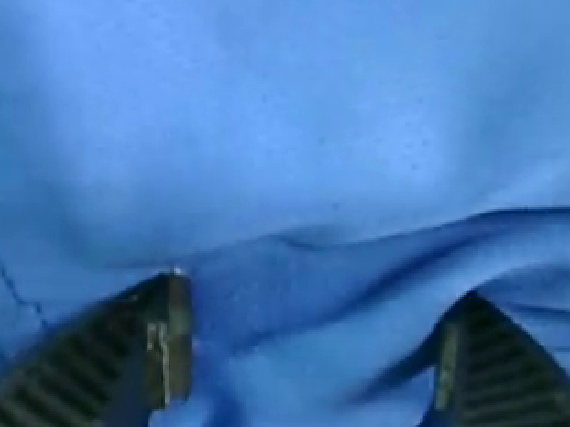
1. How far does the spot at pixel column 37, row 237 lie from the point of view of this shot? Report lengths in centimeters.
9.0 centimeters
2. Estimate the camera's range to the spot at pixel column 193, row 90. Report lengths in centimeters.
8.5 centimeters
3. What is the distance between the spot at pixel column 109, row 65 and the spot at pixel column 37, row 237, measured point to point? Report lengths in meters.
0.021 meters
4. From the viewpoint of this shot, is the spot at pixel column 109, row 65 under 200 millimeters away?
Yep
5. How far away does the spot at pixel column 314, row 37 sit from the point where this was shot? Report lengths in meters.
0.087 meters
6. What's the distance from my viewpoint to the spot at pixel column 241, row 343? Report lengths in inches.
4.3 inches
